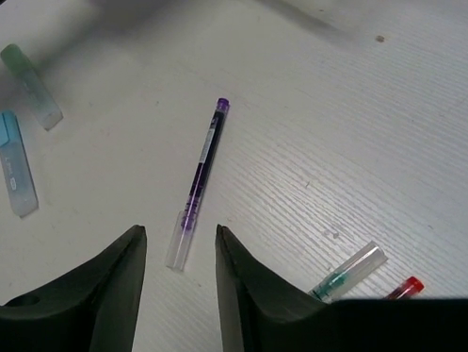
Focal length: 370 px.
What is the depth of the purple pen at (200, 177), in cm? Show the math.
Real span ≈ 14.3 cm
Edge pixels: (173, 269), (224, 98)
Span in pixels = √((224 - 173)² + (269 - 98)²) = 178 px
Distance from the camera = focal length × real span / span in pixels = 370 × 14.3 / 178 = 29.7 cm
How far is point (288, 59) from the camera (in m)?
0.302
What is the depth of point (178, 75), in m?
0.334
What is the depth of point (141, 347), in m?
0.270
